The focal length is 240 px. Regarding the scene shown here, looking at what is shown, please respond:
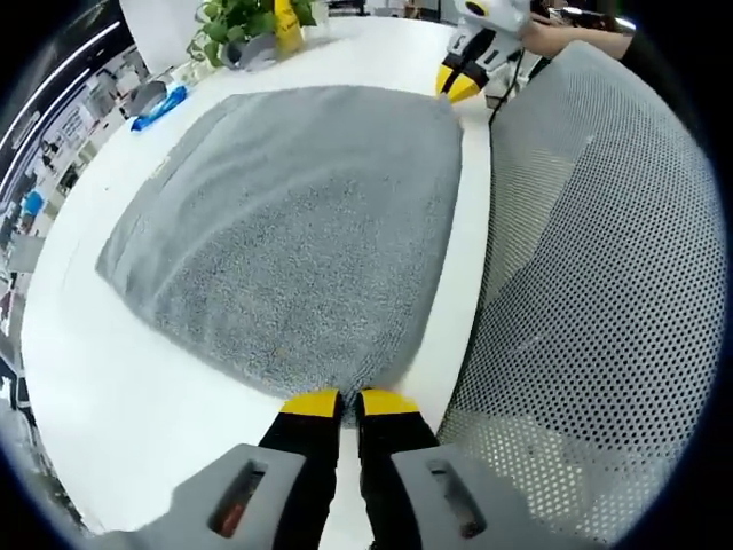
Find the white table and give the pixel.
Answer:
[126,391]

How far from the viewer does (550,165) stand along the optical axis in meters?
0.127

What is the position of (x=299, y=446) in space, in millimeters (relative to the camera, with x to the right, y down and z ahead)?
(-18, 52, 60)

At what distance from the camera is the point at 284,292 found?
14.8 centimetres

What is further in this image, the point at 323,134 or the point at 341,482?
the point at 323,134

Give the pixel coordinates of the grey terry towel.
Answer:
(286, 218)

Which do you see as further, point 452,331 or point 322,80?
point 322,80

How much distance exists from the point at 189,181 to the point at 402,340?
26.1 cm

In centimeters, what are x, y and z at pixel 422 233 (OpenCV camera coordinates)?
(4.5, -3.1, 16.2)

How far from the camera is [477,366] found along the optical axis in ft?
0.428

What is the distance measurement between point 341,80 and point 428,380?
38.9cm

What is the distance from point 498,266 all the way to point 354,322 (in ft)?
0.358

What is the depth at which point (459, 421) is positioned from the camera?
117 millimetres

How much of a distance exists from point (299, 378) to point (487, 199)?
0.640 ft

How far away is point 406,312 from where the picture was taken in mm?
142

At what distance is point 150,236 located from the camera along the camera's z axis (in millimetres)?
178

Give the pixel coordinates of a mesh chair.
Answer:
(608, 285)

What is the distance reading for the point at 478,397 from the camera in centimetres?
12.0

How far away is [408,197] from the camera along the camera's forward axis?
0.174 meters

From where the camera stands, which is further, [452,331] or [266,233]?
[266,233]
